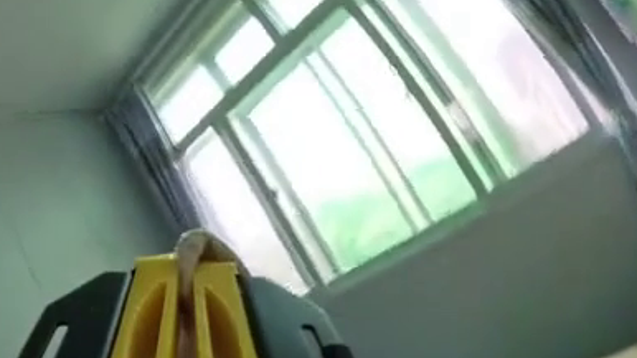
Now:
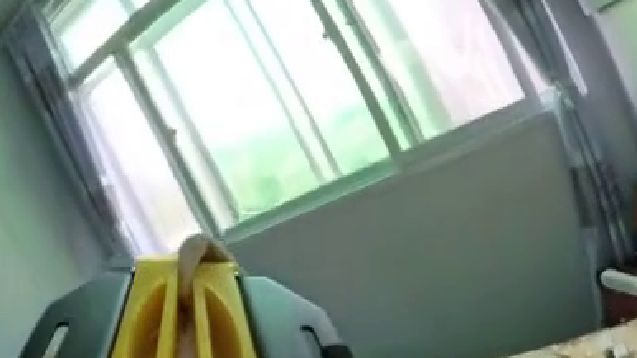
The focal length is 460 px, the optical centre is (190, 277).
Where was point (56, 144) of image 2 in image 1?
[164, 210]
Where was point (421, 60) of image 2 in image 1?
[494, 107]
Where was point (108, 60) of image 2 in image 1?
[207, 130]
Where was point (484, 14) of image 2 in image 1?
[543, 56]
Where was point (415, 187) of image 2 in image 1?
[500, 224]
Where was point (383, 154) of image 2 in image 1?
[470, 197]
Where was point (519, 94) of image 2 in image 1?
[583, 126]
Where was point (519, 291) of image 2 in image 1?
[605, 308]
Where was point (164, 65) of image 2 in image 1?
[259, 132]
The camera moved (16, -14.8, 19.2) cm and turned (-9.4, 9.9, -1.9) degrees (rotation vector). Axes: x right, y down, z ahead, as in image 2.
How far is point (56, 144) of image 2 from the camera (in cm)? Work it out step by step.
Same point in image 1: (164, 210)
Lens distortion: too large to triangulate
Estimated depth ≈ 289.2 cm
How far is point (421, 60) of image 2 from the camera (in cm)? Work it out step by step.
Same point in image 1: (494, 107)
Lens distortion: too large to triangulate
Estimated depth ≈ 171.2 cm
